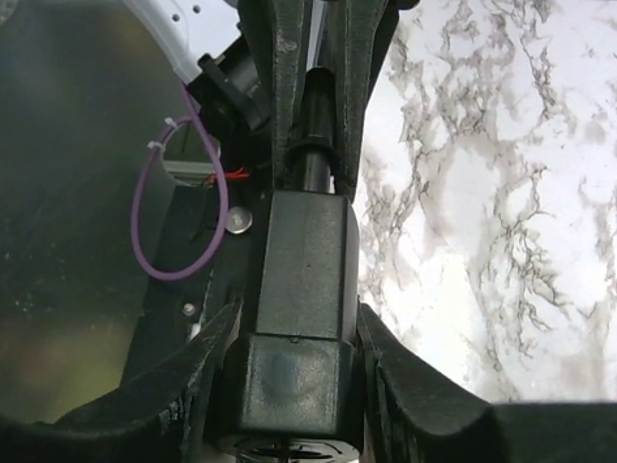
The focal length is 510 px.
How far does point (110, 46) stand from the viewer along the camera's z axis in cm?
66.6

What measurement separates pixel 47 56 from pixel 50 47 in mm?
16

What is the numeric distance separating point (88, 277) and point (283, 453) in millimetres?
476

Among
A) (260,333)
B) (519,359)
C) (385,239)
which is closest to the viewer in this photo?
(260,333)

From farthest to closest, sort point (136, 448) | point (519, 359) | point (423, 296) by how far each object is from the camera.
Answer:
point (423, 296) > point (519, 359) > point (136, 448)

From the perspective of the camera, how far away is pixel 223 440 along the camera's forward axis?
91 mm

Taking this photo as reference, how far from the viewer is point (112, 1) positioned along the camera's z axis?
706 millimetres

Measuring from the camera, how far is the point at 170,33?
16.39 inches

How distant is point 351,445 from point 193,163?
50.7 cm

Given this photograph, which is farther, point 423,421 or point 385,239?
point 385,239

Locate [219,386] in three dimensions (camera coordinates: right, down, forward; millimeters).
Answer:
(-18, 31, 102)

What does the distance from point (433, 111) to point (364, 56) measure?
46.5cm

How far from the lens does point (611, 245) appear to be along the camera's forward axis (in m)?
0.471

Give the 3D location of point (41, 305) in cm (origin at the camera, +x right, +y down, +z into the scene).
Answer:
(-26.5, 7.4, 50.8)

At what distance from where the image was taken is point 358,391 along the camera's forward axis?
9.2 cm

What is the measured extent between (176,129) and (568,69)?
0.446 meters

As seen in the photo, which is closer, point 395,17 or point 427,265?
point 395,17

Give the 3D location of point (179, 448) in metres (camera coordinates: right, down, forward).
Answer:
(-0.020, 0.033, 0.078)

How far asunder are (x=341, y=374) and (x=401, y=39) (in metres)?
0.595

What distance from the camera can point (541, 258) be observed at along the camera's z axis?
473 millimetres

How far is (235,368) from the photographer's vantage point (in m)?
0.093

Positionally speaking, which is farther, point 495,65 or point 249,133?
point 495,65

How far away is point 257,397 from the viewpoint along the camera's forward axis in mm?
87
